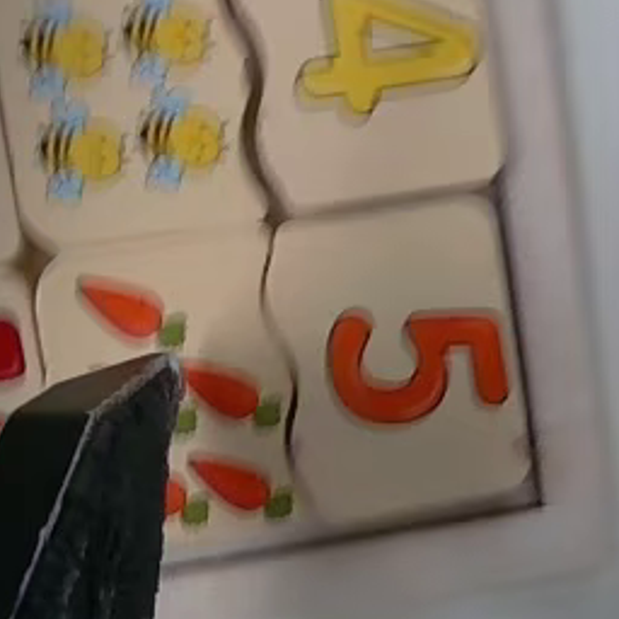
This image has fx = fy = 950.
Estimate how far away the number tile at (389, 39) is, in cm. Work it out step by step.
Actual size ~ 2.6 cm
Opposite edges: (265, 58), (485, 26)
Size in pixels = sqrt((485 - 265)**2 + (58 - 26)**2) = 222 px
Depth = focal length * actual size / size in pixels = 950 * 2.6 / 222 = 11.1 cm
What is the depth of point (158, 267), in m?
0.11
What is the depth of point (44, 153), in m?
0.11
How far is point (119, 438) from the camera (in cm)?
9.1
